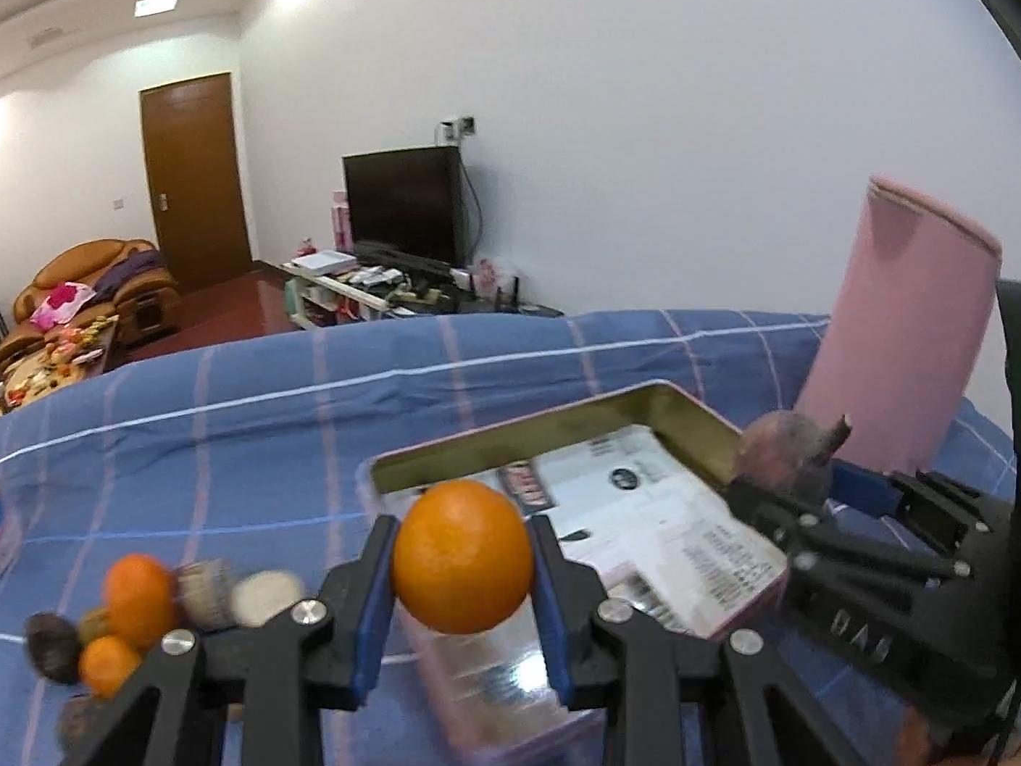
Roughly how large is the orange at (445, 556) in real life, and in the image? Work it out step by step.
Physical span ≈ 3.3 cm
Endpoints: (393, 556), (532, 556)
Span in the image = 532 - 393 = 139 px
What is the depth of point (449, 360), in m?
0.290
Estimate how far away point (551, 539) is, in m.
0.104
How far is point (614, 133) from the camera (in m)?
0.990
